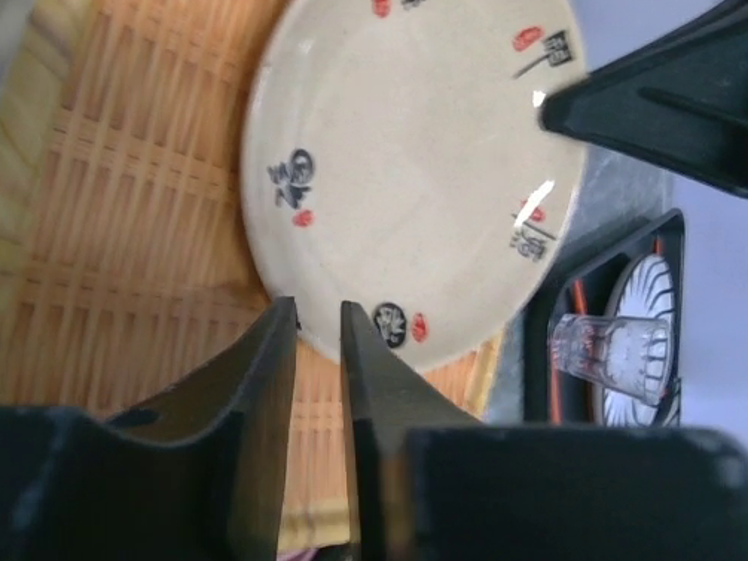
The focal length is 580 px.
> Taking max over x of the image's centre point and the orange woven-look plate at 91,302, which would be picked, the object or the centre?
the centre
> Sorting detections by x descending, would the orange woven-look plate at 91,302 come after or before an object sitting exactly at the image centre?
after
